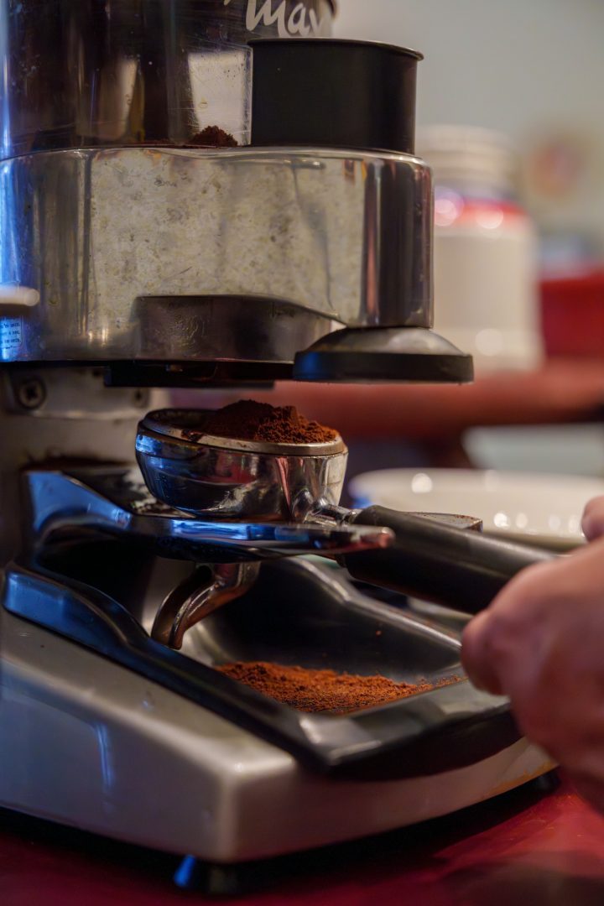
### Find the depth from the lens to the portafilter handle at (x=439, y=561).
roughly 55.6 cm

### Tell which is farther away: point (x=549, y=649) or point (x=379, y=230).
point (x=379, y=230)

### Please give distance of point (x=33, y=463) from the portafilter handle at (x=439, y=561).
roughly 20.8 cm

